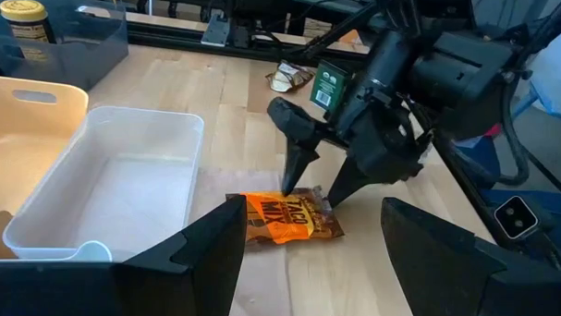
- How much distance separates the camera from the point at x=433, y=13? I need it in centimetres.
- roughly 26.5 centimetres
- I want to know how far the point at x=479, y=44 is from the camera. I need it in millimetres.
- roughly 235 millimetres
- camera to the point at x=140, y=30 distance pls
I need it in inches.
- roughly 25.4 inches
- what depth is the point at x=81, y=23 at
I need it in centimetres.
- roughly 57.0 centimetres
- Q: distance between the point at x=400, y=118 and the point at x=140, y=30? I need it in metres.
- roughly 0.601 metres
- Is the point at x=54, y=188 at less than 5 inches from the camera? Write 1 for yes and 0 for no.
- 0
